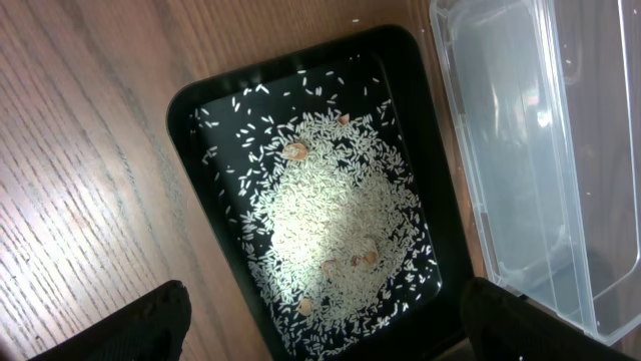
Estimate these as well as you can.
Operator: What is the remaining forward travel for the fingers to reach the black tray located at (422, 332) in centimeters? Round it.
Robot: 15
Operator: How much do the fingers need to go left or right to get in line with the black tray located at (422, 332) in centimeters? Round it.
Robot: right: 10
